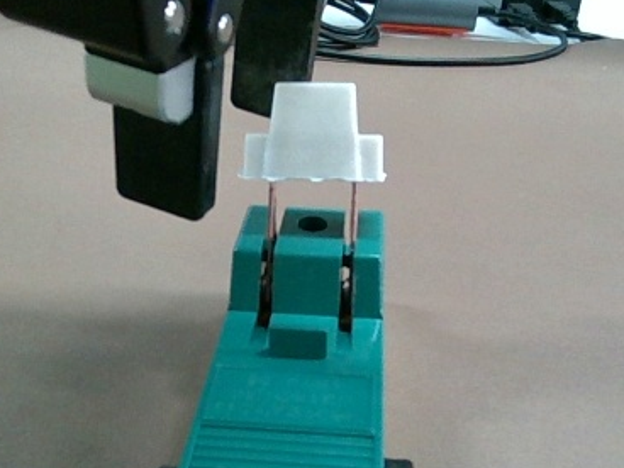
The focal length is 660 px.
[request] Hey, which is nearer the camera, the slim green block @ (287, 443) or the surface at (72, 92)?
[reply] the slim green block @ (287, 443)
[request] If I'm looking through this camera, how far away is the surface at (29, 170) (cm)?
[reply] roughly 32.2 cm
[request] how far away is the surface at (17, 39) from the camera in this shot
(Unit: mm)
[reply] roughly 529 mm
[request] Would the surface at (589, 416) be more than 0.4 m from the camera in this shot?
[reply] nope
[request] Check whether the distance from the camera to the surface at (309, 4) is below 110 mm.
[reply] nope
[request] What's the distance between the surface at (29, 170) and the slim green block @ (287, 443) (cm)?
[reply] roughly 23.9 cm
